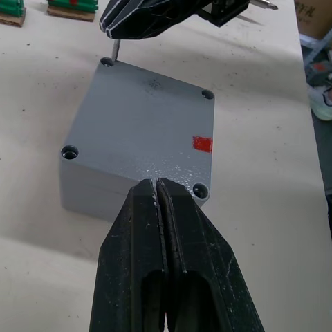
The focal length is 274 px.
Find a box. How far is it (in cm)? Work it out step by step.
Location: (88, 193)
Opposite edges: (66, 137), (212, 146)
Apparent size = sqrt((212 - 66)^2 + (146 - 137)^2) = 146 px
True size: about 7.3 cm
Distance = focal length * true size / apparent size = 274 * 7.3 / 146 = 13.7 cm
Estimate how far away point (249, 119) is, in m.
0.238
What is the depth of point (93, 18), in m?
0.259
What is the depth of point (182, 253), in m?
0.060
